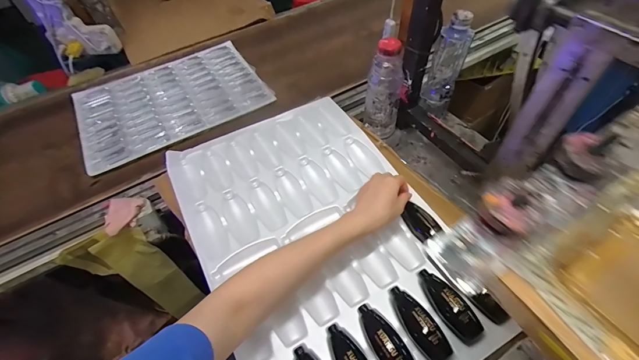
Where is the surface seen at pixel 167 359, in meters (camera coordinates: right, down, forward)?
(-0.124, 0.146, 0.265)

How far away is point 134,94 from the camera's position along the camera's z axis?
2.996 ft

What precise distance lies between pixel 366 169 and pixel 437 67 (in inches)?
8.80

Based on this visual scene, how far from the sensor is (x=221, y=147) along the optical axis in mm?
646

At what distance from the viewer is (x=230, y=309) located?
35.6 centimetres

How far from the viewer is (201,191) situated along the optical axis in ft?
1.900

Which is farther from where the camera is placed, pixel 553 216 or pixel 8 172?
pixel 8 172

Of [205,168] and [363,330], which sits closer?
[363,330]

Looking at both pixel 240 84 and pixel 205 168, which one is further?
pixel 240 84

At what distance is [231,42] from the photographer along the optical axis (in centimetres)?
103.1

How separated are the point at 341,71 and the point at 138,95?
1.899 ft

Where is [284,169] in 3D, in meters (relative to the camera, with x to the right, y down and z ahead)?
(-0.066, -0.019, 0.610)

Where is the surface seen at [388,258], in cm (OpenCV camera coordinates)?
(10.7, 12.2, 50.2)

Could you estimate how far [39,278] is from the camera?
66.6 centimetres

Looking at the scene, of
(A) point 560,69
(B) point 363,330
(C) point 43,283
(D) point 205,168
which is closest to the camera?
(A) point 560,69

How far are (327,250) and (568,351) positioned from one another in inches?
11.44

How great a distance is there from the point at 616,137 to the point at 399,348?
12.92 inches

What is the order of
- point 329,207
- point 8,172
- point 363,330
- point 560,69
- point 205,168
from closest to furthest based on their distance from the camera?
point 560,69 < point 363,330 < point 329,207 < point 205,168 < point 8,172

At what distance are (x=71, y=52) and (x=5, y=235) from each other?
69.6cm

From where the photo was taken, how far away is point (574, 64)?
346 mm

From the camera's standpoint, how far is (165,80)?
36.57 inches

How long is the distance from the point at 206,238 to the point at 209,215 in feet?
0.147

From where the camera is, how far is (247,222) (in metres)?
0.546
